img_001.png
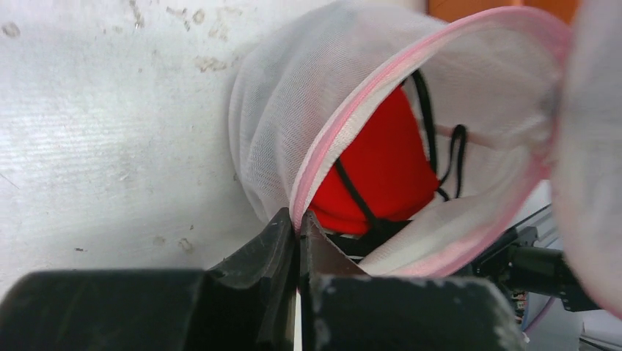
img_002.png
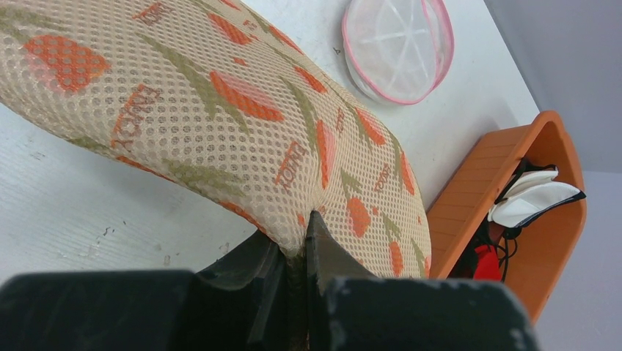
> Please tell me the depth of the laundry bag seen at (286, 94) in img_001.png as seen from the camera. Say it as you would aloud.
Fifteen centimetres.
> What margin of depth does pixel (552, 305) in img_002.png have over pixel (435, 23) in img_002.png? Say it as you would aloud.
Twenty-six centimetres.
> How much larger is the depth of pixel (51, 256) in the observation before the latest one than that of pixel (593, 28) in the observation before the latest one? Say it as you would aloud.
Two centimetres.
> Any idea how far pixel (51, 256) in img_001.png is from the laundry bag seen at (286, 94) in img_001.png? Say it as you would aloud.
Fifteen centimetres.
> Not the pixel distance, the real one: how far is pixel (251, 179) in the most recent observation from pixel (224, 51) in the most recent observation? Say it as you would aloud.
Six centimetres.
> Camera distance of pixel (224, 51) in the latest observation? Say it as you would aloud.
Twelve centimetres.
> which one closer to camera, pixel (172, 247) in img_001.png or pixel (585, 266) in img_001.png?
Pixel (585, 266) in img_001.png.
